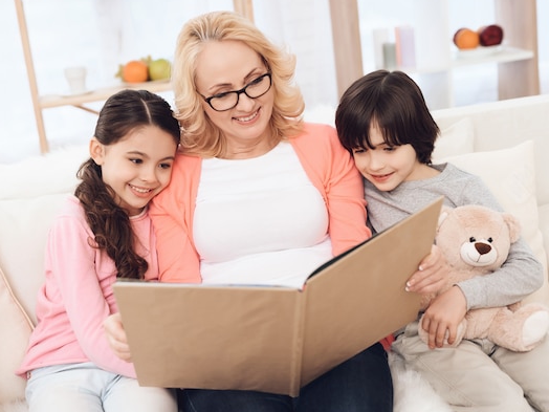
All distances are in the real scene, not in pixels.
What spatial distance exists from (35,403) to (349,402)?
0.61 metres

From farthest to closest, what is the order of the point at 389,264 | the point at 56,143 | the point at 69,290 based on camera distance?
the point at 56,143
the point at 69,290
the point at 389,264

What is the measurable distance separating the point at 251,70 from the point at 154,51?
6.93 ft

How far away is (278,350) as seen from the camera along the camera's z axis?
4.12 ft

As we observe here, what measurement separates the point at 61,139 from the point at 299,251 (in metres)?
2.35

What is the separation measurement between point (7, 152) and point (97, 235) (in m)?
2.31

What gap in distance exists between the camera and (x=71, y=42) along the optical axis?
3.54m

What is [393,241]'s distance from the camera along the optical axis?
121cm

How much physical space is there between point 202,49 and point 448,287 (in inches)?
28.3

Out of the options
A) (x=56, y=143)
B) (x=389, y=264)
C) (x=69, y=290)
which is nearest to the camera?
(x=389, y=264)

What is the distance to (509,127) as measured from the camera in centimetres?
205

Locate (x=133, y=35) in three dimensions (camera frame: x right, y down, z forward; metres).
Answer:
(-0.67, -0.81, 3.54)

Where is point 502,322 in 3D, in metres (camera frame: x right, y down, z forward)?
(0.47, 0.24, 1.54)

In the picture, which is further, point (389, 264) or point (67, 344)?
point (67, 344)

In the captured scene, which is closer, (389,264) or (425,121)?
(389,264)

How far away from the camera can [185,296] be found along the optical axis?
3.75ft

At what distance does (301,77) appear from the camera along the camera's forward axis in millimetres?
3778

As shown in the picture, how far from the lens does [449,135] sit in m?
1.96

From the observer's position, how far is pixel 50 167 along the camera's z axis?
73.1 inches

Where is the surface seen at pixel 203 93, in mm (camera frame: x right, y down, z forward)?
(-153, -242, 1622)

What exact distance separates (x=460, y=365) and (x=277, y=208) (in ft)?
1.63

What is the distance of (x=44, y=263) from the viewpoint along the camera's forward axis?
1698mm
